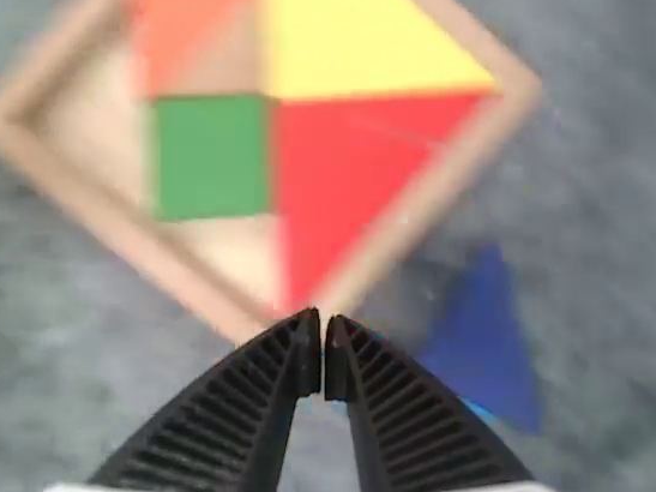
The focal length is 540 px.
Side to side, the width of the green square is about 33mm.
